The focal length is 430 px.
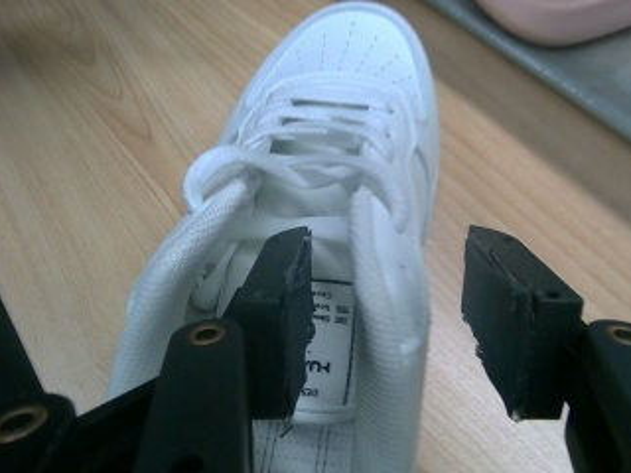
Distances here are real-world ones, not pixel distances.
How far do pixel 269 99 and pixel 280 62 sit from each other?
3.8cm

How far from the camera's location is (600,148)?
221 millimetres

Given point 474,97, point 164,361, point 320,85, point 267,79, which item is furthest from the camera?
point 474,97

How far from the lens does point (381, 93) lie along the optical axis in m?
0.161

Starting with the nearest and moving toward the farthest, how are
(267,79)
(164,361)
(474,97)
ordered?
1. (164,361)
2. (267,79)
3. (474,97)

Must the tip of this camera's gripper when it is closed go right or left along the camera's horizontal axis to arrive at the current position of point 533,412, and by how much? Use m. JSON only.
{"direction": "right", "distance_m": 0.020}

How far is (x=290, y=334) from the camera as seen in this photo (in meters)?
0.078

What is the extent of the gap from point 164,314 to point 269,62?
147mm

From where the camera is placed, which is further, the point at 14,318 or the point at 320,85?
the point at 14,318

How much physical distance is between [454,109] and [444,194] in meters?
0.059

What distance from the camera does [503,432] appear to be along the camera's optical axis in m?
0.166

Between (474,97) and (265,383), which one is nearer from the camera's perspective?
(265,383)

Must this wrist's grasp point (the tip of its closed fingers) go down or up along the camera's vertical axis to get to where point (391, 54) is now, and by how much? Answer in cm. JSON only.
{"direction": "up", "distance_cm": 8.6}

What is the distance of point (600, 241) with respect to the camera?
198 mm

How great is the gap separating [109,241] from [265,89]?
0.111m

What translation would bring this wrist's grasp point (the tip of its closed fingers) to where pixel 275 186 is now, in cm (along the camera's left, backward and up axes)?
(3.1, -2.3, 2.2)

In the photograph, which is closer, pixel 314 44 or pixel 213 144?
pixel 314 44

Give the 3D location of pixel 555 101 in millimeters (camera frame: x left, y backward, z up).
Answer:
(-140, -238, 79)

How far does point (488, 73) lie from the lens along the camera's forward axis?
9.92 inches

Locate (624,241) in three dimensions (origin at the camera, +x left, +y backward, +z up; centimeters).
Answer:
(-15.1, -19.7, -0.2)

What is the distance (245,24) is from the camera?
29.0cm

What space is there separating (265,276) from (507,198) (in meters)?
0.173

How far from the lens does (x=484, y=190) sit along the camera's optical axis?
217mm

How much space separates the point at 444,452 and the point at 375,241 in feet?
0.370

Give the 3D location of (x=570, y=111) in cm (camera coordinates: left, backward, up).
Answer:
(-14.7, -23.4, 7.2)

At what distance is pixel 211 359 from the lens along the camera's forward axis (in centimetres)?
6.4

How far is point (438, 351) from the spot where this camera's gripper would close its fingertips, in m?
0.091
